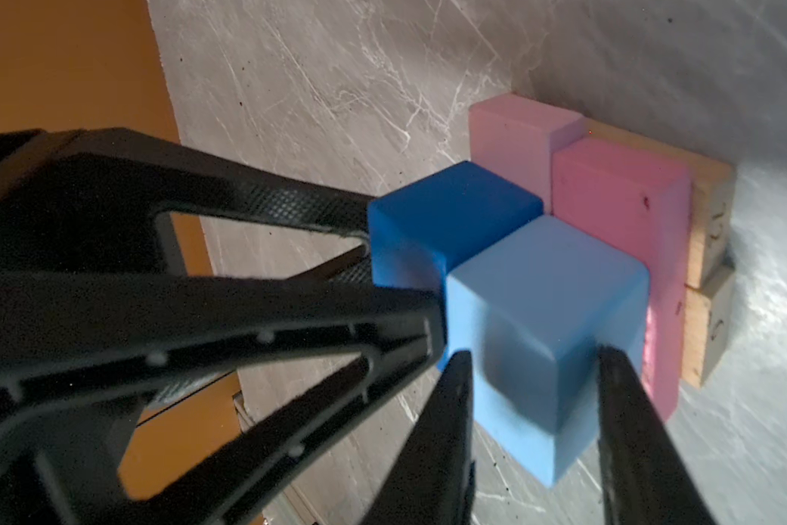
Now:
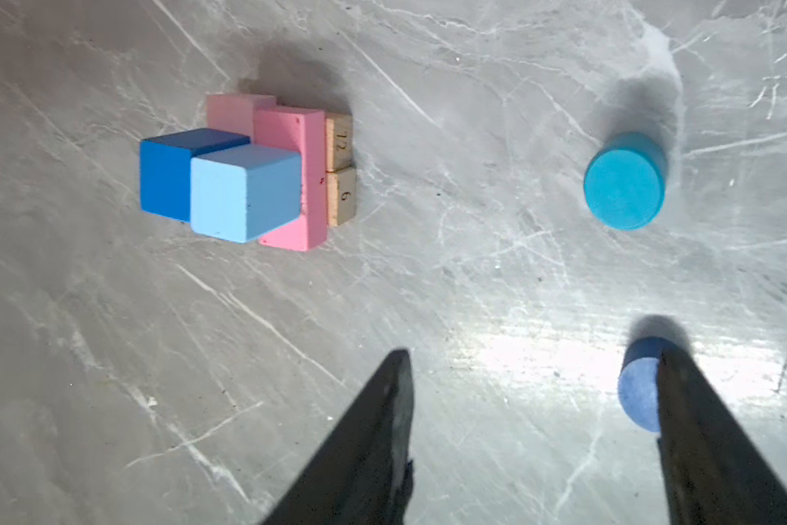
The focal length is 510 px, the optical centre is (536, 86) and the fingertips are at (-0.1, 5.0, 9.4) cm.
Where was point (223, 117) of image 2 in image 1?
[497, 151]
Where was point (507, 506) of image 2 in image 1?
out of view
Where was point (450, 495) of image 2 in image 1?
out of view
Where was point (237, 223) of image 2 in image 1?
[543, 462]
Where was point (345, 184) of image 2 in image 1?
[719, 308]
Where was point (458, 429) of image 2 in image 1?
out of view
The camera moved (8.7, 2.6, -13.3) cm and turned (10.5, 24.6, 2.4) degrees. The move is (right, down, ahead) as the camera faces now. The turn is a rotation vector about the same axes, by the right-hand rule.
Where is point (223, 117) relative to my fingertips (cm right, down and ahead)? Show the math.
Match in image 1: (497, 151)
Lens distortion: small
With the camera's turn undone = (497, 151) rotated by (-10.5, -24.6, -2.4) degrees = (251, 275)
Disparity in y = 275 − 117 = 158 px
Pixels from centre = 275 − 86 = 189 px
Depth = (focal length × move down − pixels from centre × move ahead) / disparity = (510 × 2.6 − 189 × (-13.3)) / 158 = (1326 − (-2513.7)) / 158 = 3839.7 / 158 = 24.3 cm
Right of the camera = (x − centre x) × depth / focal length = (223 − 536) × 24.3 / 510 = -14.9 cm
Down from the camera = (y − centre y) × depth / focal length = (117 − 86) × 24.3 / 510 = 1.5 cm
From the fingertips = (right, down, depth) − fingertips = (-14.9, 1.5, 24.3) − (-0.1, 5.0, 9.4) = (-14.8, -3.5, 14.9) cm
Between the fingers? no
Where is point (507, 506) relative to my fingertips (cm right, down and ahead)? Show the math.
Match in image 1: out of view, so can't triangulate
Depth by eye ≈ 24.7 cm
Right of the camera ≈ -1.4 cm
Down from the camera ≈ 19.1 cm
From the fingertips = (right, down, depth) − fingertips = (-1.4, 19.1, 24.7) − (-0.1, 5.0, 9.4) = (-1.3, 14.1, 15.3) cm
Between the fingers? no
